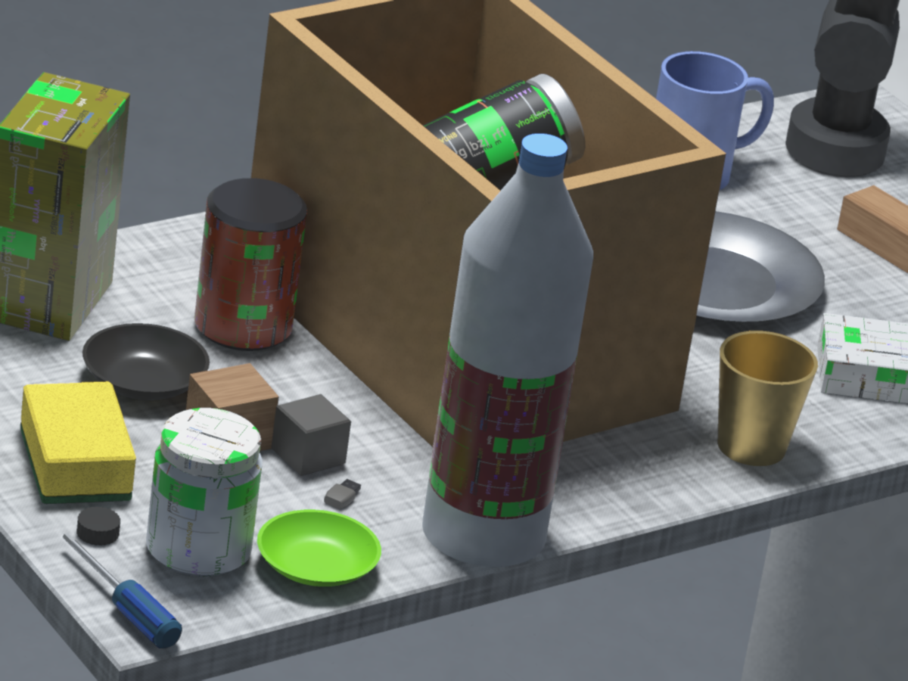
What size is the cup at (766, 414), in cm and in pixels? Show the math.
Real size ≈ 9.8 cm
Endpoints: (765, 465), (769, 332)
Size in the image = √((769 − 765)² + (465 − 332)²) = 133 px
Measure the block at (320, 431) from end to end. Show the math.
Real size ≈ 6.1 cm
Endpoints: (272, 445), (350, 423)
Size in the image = √((350 − 272)² + (445 − 423)²) = 81 px
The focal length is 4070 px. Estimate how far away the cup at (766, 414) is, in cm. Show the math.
Depth = focal length × real size ÷ size in the image = 4070 × 9.8 ÷ 133 = 299.9 cm
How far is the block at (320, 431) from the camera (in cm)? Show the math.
Depth = focal length × real size ÷ size in the image = 4070 × 6.1 ÷ 81 = 306.5 cm
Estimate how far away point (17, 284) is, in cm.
298.3
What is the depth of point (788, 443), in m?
2.972
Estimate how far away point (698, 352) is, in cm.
309.6
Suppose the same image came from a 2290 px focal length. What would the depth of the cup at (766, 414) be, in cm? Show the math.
Depth = focal length × real size ÷ size in the image = 2290 × 9.8 ÷ 133 = 168.7 cm
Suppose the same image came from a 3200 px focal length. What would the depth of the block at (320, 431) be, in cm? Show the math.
Depth = focal length × real size ÷ size in the image = 3200 × 6.1 ÷ 81 = 241.0 cm
